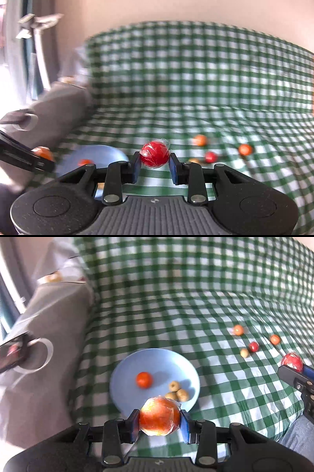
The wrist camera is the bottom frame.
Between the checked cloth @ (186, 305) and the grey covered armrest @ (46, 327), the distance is 48.2cm.
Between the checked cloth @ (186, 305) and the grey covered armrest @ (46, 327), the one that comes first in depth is the grey covered armrest.
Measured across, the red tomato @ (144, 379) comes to 3.9cm.
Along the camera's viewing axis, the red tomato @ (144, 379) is 35.3cm out.
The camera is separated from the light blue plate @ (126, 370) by 38.2cm.
